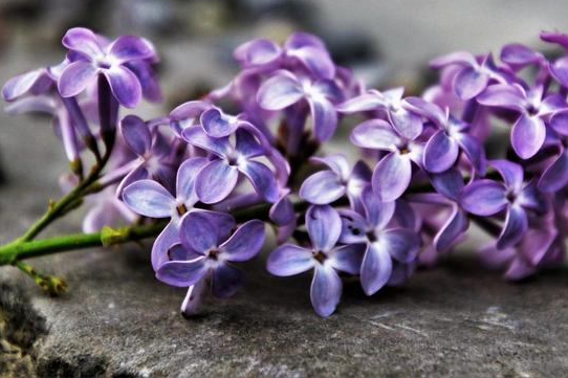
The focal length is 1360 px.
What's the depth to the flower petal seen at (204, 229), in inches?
8.9 in
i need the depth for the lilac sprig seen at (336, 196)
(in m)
0.237 m
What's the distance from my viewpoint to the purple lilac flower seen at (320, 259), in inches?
9.2 in
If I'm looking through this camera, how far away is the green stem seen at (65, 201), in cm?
24.3 cm
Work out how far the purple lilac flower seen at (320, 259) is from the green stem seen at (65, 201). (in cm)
4.7 cm
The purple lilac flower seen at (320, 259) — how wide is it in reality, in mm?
19 mm
